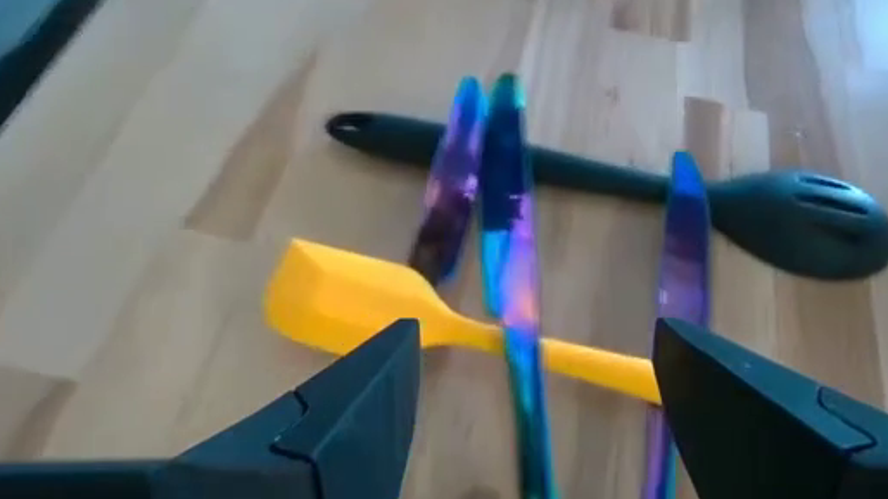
**Question:** To push the dark slotted spoon at column 793, row 206 away from the yellow spatula at column 336, row 306, should I put my hand on the right or left side of the dark slotted spoon at column 793, row 206, as seen from the camera?
**Answer:** left

**Question:** If this photo were flipped upside down, would the yellow spatula at column 336, row 306 appear above the dark slotted spoon at column 793, row 206?
**Answer:** yes

**Question:** For a narrow frame that holds only half the photo, left or right, which half should go in so the dark slotted spoon at column 793, row 206 is included?
**Answer:** right

**Question:** Which has less clearance from the photo's top edge, the dark slotted spoon at column 793, row 206 or the yellow spatula at column 336, row 306?
**Answer:** the dark slotted spoon

